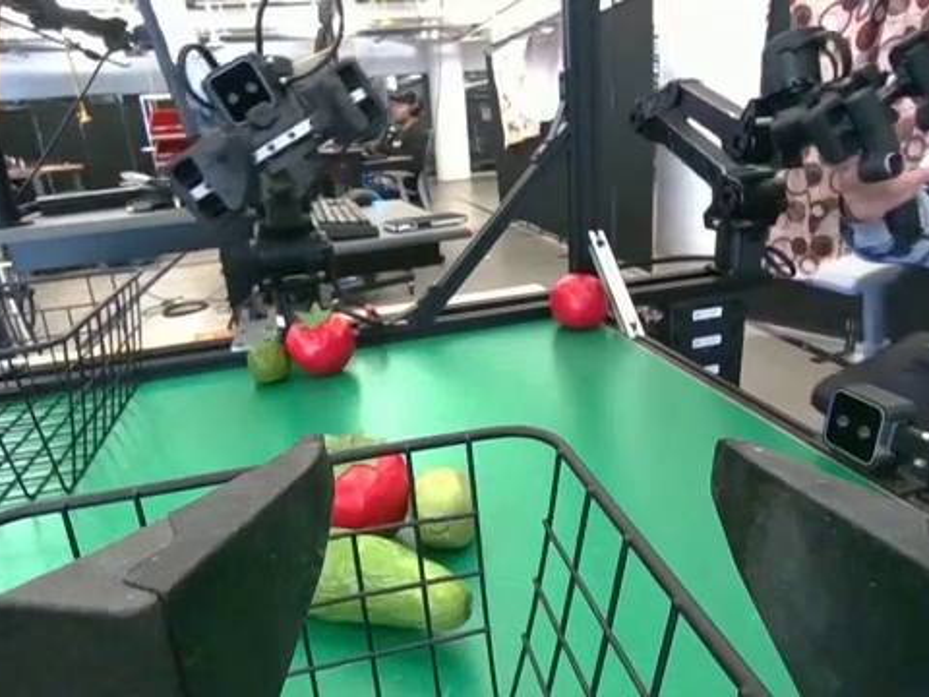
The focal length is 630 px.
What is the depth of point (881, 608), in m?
0.07
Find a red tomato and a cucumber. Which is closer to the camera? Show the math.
Red tomato: at (577, 293), depth ≈ 75.3 cm
Cucumber: at (389, 560), depth ≈ 32.2 cm
Comparison: 32.2 < 75.3
Closer: cucumber
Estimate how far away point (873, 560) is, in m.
0.07
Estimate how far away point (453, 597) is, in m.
0.32
